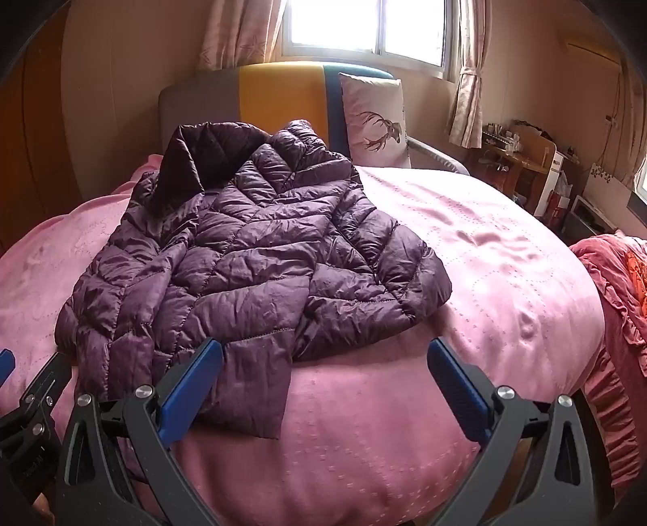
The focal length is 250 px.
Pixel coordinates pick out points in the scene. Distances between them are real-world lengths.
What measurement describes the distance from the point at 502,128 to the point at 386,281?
2087 millimetres

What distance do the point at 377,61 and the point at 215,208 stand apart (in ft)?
4.722

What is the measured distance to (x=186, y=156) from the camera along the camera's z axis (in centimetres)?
30.4

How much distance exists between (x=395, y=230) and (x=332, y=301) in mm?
137

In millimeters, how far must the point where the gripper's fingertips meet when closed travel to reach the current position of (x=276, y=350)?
53

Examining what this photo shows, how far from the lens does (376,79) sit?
845 millimetres

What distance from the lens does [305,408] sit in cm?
16.6

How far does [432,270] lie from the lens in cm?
22.9

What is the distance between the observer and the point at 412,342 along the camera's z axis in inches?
8.33

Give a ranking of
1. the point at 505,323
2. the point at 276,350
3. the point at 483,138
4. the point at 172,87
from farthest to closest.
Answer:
the point at 483,138 → the point at 172,87 → the point at 505,323 → the point at 276,350

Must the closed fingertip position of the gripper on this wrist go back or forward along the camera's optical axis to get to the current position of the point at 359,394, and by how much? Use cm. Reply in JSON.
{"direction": "forward", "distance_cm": 4.7}

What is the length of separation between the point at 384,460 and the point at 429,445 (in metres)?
0.039

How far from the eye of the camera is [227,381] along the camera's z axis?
0.480ft

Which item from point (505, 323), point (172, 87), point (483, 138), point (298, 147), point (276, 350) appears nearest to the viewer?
point (276, 350)

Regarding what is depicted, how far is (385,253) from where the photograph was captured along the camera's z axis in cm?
26.6

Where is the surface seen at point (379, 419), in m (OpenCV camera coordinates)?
(0.044, 0.114, 0.164)

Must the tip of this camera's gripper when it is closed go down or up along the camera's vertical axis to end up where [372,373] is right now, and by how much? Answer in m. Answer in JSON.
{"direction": "down", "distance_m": 0.047}

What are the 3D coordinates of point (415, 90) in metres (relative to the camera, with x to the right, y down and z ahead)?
(0.575, -1.111, 1.166)

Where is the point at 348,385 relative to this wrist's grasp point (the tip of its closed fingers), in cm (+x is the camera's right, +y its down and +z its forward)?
(2.0, 5.3, 5.2)

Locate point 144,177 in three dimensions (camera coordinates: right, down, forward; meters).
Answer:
(-0.321, -0.169, 0.345)

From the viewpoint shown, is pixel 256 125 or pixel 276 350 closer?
pixel 276 350

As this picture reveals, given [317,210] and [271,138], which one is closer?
[317,210]

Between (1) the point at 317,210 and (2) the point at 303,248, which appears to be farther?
(1) the point at 317,210

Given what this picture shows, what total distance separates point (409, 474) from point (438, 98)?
5.920ft

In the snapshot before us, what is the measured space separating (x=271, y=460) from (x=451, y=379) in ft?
0.450

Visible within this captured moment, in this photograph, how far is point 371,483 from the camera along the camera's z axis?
0.429 feet

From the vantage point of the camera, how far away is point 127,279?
17.9 centimetres
